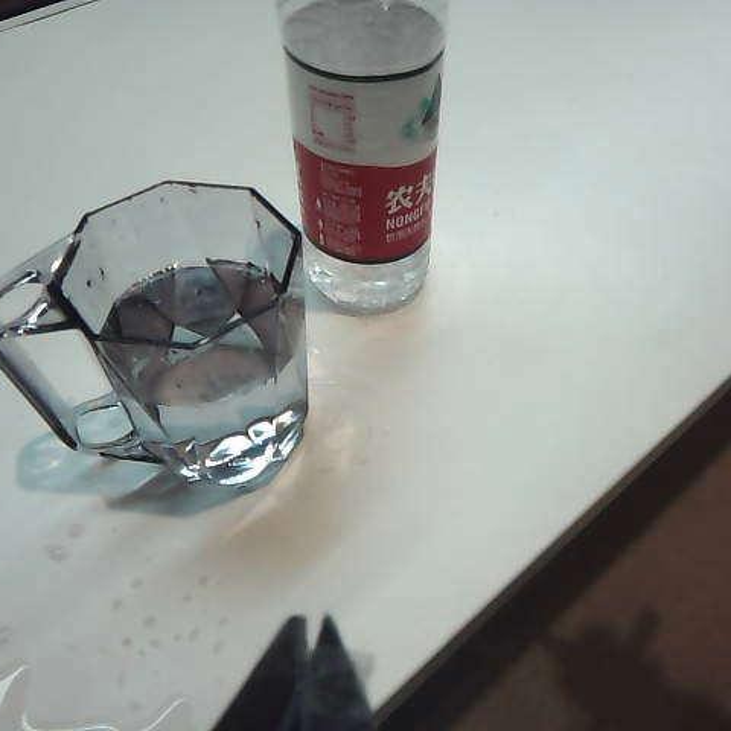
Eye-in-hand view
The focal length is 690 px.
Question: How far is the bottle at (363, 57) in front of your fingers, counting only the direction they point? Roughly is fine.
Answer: 221 mm

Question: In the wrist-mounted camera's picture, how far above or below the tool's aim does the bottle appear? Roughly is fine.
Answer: Up: 55 mm

